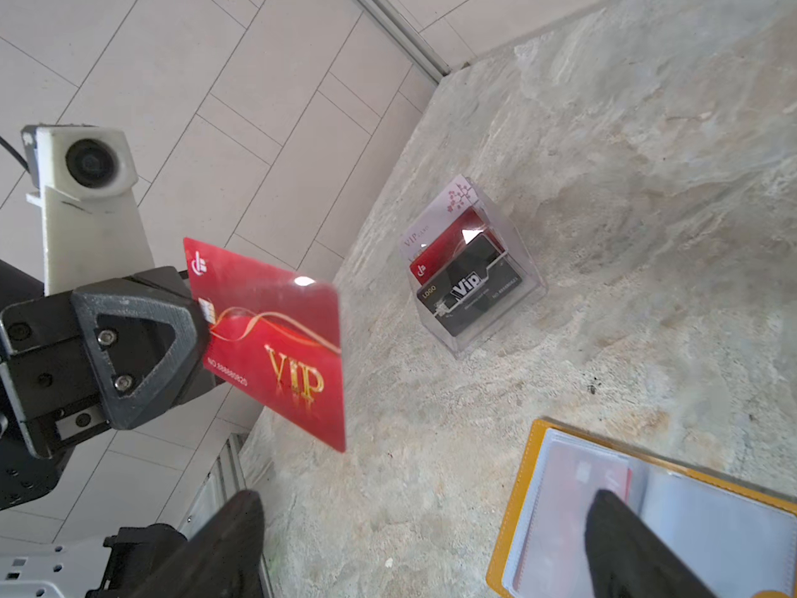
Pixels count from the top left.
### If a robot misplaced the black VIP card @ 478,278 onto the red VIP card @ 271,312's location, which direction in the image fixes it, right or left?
right

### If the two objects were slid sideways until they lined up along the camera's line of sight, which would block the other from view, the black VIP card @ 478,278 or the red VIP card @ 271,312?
the red VIP card

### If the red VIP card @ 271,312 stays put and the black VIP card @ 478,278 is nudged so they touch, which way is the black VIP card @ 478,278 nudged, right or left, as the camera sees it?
left

